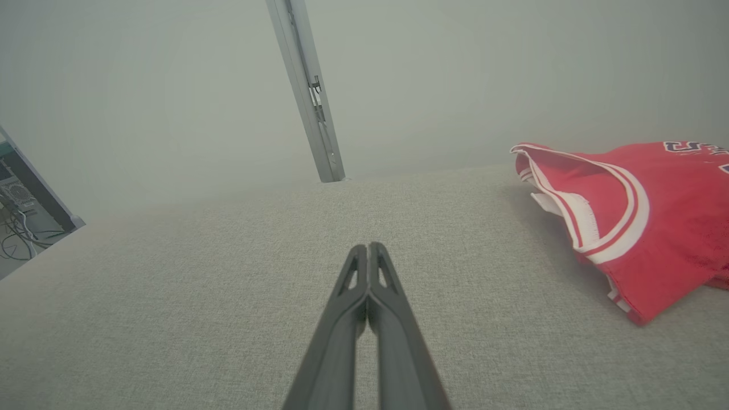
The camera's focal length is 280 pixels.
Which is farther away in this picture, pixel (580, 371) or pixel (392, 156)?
pixel (392, 156)
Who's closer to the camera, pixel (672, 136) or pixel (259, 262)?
pixel (259, 262)
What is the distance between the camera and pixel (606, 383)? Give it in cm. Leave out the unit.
16.4
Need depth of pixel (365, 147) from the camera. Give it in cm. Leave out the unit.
75.7
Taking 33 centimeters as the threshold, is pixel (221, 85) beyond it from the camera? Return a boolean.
true
